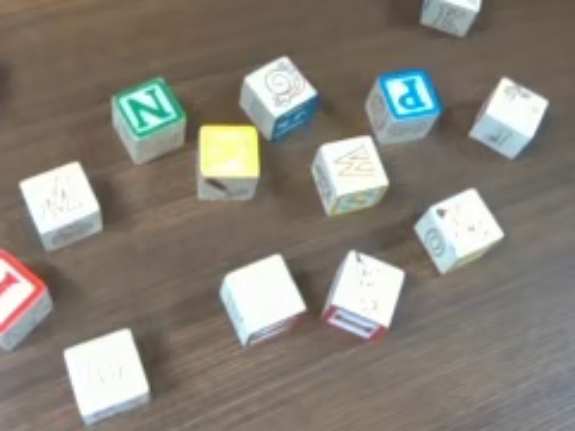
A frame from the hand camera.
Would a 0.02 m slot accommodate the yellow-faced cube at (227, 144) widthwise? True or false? False
